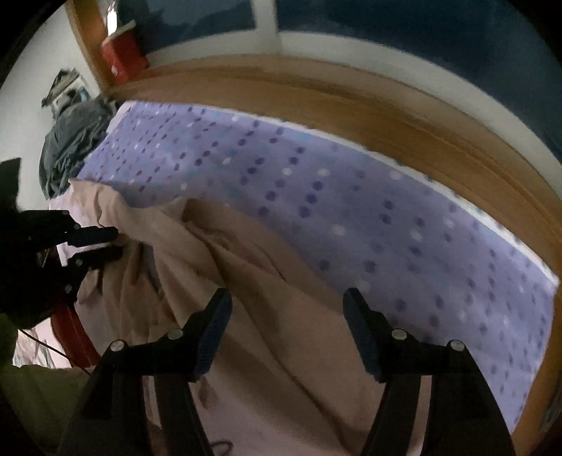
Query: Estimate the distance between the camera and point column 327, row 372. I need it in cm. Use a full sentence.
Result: From the lens, point column 327, row 372 is about 15.9 cm away.
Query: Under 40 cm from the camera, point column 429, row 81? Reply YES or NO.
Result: YES
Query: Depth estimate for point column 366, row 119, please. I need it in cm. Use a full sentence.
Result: The picture puts point column 366, row 119 at a depth of 21.1 cm.
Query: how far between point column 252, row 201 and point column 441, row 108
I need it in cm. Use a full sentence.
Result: The 3D distance between point column 252, row 201 and point column 441, row 108 comes to 28.0 cm.
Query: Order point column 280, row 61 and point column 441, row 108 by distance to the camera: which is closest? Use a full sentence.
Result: Between point column 280, row 61 and point column 441, row 108, the one closer to the camera is point column 441, row 108.
